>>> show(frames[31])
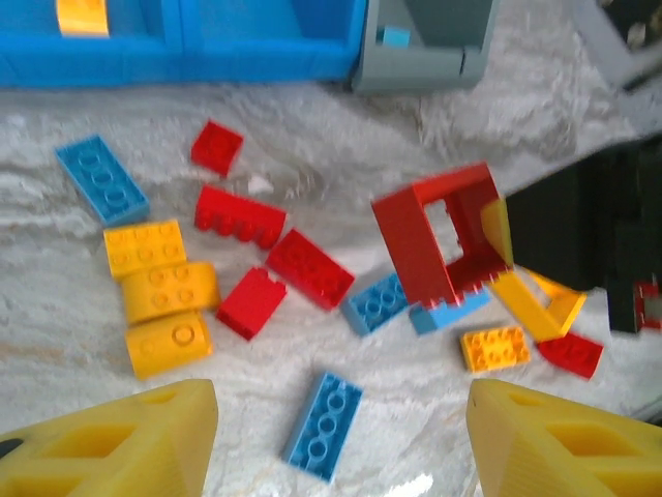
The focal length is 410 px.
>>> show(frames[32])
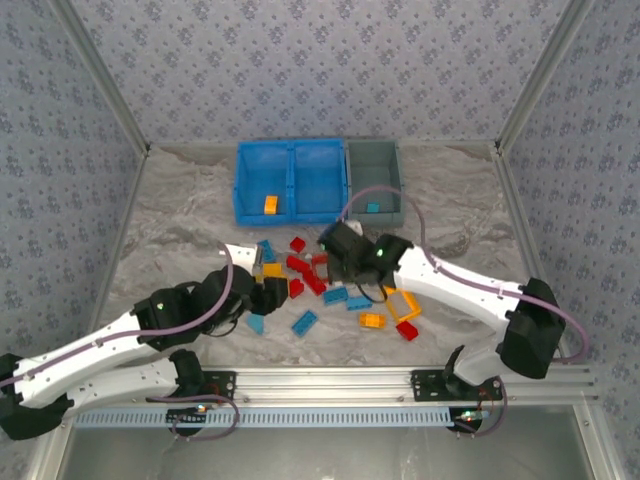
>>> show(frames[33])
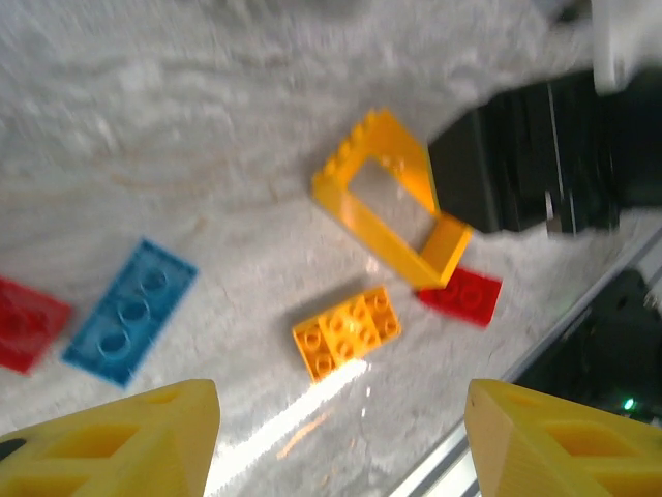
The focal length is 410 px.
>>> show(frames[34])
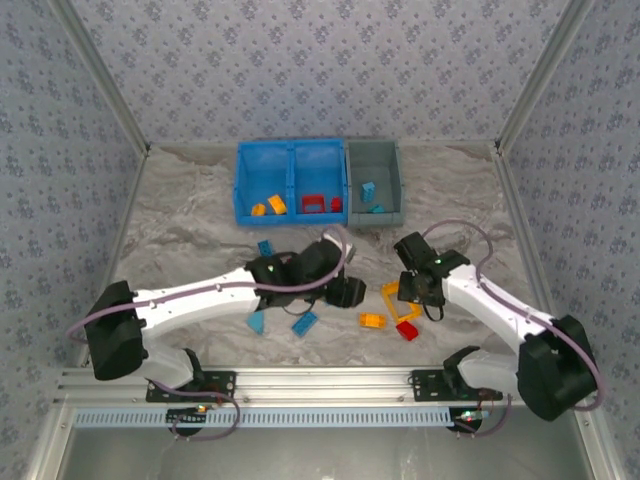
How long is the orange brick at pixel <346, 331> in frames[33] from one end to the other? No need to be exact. About 6 centimeters, I think.
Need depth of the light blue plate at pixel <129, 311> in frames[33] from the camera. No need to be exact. The camera is 19 centimeters from the light blue plate at pixel <129, 311> in frames[33].
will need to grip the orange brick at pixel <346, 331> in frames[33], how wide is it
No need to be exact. Roughly 3 centimeters.
